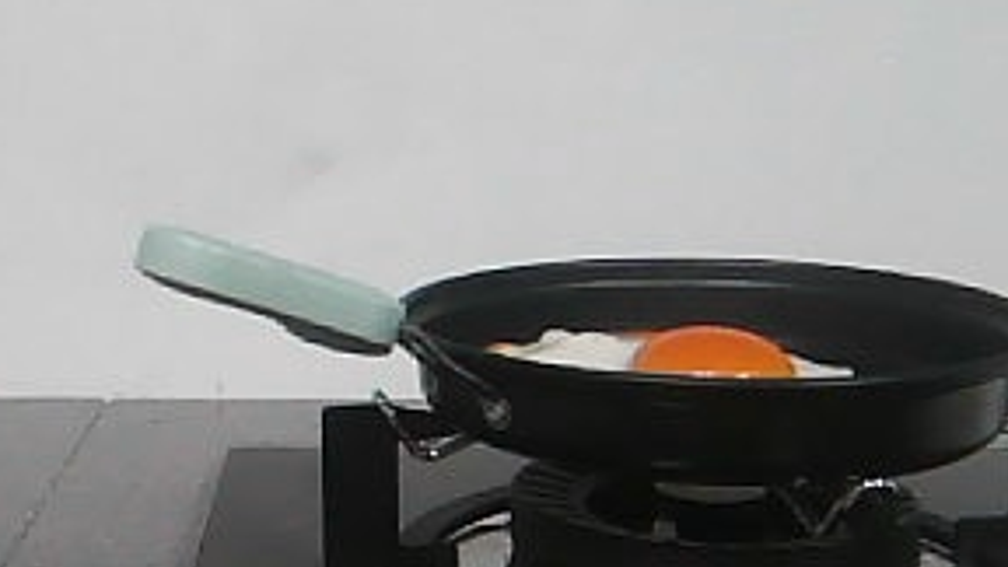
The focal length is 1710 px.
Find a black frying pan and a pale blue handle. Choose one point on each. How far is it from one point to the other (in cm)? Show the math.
Black frying pan: at (519, 407), depth ≈ 39.7 cm
Pale blue handle: at (330, 309), depth ≈ 37.9 cm
Difference across the image ≈ 4.9 cm
Depth difference = 39.7 - 37.9 = 1.8 cm
Straight-line distance = √(difference across the image² + depth difference²) = √(4.9² + 1.8²) = 5.2 cm
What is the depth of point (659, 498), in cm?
44.1
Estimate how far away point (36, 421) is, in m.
0.710
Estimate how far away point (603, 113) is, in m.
0.719
